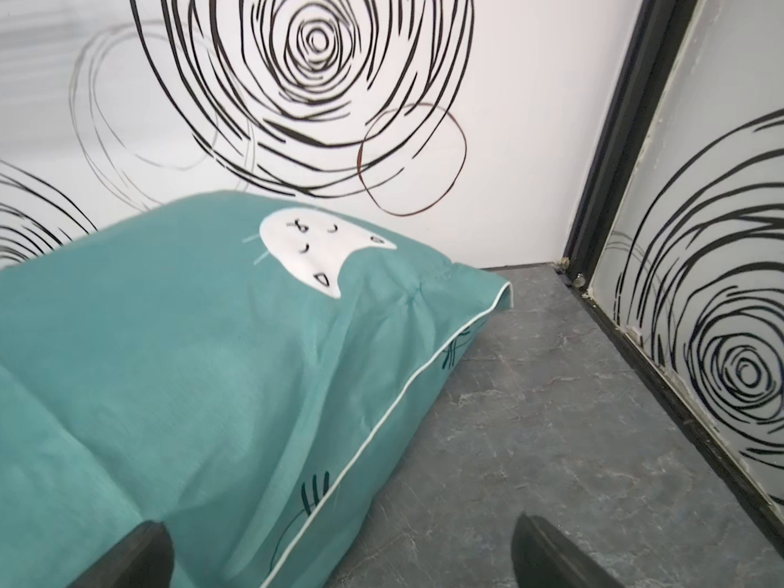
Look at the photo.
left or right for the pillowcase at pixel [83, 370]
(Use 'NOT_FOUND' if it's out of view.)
left
